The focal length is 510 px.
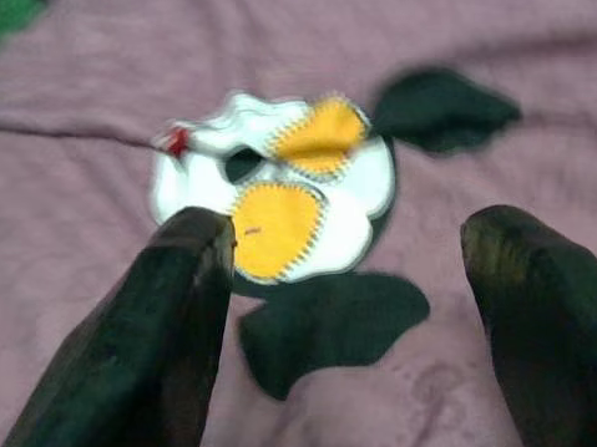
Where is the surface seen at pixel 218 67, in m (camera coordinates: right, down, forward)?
(-0.037, -0.071, 0.229)

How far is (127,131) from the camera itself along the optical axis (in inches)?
8.71

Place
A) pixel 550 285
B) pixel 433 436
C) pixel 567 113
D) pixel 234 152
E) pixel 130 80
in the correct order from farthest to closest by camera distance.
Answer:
pixel 130 80 > pixel 234 152 > pixel 567 113 > pixel 433 436 > pixel 550 285

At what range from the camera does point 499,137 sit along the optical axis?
166 millimetres

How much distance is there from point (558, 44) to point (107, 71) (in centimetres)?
20.7

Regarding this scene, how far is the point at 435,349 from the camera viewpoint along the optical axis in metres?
0.13

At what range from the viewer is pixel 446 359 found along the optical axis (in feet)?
0.42

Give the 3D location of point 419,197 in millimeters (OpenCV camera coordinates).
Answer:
(39, -8, 162)

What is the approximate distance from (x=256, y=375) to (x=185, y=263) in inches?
3.18

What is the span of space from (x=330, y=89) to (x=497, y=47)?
0.221 feet

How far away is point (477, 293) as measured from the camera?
108 millimetres

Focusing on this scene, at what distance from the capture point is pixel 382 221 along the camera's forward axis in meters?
0.16

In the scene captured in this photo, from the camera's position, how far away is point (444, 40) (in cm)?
20.3

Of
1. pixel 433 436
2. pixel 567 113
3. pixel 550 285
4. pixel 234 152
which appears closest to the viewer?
pixel 550 285

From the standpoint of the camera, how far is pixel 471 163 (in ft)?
0.54

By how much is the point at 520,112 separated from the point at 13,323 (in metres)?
0.19

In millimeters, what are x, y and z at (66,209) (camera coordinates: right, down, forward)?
(-92, -6, 204)

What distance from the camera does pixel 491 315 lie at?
9.6cm

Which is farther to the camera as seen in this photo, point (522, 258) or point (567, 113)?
point (567, 113)

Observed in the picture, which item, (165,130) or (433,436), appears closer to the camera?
(433,436)

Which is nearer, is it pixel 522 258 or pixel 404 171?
pixel 522 258

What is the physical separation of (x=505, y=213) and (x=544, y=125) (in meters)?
0.09

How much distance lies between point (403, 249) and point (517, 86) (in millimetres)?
78
